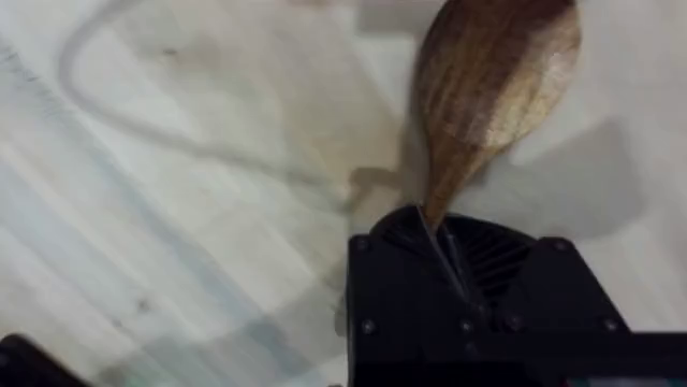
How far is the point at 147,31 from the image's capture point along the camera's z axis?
0.191m

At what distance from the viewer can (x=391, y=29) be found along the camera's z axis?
186mm

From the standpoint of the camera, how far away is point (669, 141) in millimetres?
202

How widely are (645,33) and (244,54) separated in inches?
7.47

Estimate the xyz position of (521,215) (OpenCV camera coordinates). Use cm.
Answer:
(10.3, 1.0, 22.2)

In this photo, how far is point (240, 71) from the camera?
197 millimetres

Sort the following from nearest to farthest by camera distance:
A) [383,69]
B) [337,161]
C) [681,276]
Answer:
1. [383,69]
2. [337,161]
3. [681,276]

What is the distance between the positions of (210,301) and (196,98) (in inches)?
5.07

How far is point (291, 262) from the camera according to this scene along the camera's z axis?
0.239 meters

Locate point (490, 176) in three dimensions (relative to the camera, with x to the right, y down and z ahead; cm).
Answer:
(8.2, -1.1, 21.4)

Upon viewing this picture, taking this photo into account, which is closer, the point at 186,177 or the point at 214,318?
the point at 186,177

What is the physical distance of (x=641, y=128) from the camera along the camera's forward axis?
0.200 metres

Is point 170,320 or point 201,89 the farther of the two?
point 170,320

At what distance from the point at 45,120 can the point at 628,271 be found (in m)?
0.344

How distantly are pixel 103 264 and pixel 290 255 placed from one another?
0.118m

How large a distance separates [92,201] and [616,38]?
288mm

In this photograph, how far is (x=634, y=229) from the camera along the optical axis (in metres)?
0.224

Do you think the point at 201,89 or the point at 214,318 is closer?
the point at 201,89

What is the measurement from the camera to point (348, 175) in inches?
8.52

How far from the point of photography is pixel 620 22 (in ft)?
0.591

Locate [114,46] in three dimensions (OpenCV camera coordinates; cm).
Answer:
(-11.2, -7.5, 19.4)

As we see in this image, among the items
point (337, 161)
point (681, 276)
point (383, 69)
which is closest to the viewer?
point (383, 69)

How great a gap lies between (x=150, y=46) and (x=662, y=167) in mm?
272
